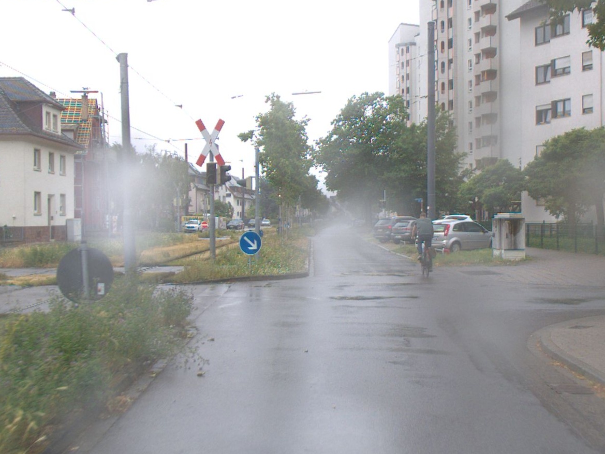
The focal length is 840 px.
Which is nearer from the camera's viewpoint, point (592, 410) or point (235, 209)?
point (592, 410)

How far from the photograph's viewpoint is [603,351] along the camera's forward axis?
938cm

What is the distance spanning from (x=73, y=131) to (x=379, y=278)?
58.6 meters

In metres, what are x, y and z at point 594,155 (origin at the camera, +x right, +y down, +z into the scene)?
(10.97, -2.57, 30.99)

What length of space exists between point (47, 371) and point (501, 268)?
21.4m

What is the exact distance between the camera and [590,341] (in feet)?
32.7

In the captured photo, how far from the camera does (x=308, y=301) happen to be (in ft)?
72.2

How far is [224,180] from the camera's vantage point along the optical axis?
73.1ft

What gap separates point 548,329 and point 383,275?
11995 millimetres

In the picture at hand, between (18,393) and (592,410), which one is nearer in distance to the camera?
(18,393)

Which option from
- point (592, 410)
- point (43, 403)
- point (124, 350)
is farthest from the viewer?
point (124, 350)

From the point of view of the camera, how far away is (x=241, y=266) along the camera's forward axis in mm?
21668

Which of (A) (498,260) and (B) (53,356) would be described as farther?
(A) (498,260)

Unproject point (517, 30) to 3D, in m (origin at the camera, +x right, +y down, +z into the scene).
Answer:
(2.54, -2.21, 9.74)

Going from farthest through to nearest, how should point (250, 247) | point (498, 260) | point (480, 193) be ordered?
point (480, 193), point (498, 260), point (250, 247)

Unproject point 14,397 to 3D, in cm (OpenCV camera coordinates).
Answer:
(-195, 110, 576)

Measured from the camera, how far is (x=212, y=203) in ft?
73.1

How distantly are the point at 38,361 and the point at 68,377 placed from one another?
294 mm

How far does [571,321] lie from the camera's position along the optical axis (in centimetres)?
1263

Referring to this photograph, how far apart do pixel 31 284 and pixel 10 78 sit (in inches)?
1685

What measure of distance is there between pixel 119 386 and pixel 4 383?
2251mm

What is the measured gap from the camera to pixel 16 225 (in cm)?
5411

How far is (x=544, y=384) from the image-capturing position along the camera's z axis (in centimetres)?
811
